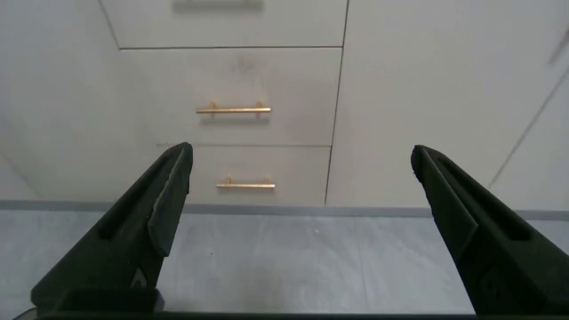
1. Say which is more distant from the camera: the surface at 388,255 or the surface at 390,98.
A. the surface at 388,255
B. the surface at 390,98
A.
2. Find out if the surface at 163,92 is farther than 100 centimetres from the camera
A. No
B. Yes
A.
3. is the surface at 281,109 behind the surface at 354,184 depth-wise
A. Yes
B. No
B.
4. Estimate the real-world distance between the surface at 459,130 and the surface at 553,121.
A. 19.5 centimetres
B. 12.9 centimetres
A.
